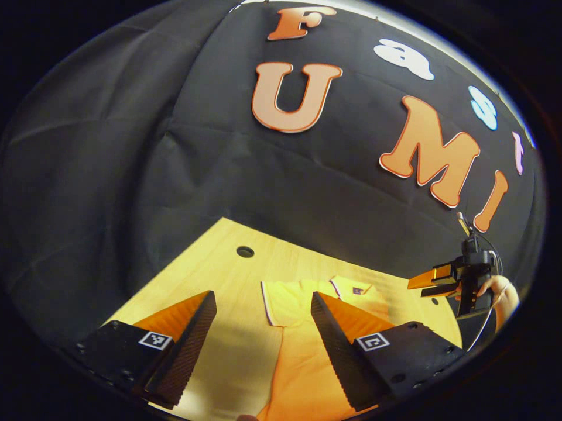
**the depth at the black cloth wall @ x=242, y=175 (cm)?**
61.1cm

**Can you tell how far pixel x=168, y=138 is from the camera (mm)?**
518mm

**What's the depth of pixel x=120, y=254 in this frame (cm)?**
50.1cm

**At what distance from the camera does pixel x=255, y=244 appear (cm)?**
56.3cm

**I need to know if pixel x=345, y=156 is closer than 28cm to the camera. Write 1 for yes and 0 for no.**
0

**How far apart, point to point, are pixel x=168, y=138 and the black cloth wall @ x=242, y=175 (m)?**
0.311m

